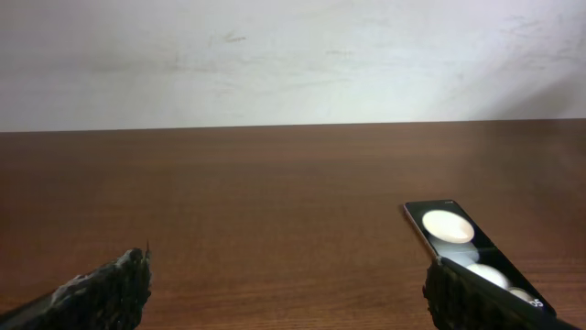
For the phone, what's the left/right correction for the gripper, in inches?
right: 7.3in

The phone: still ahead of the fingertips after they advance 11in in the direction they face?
no

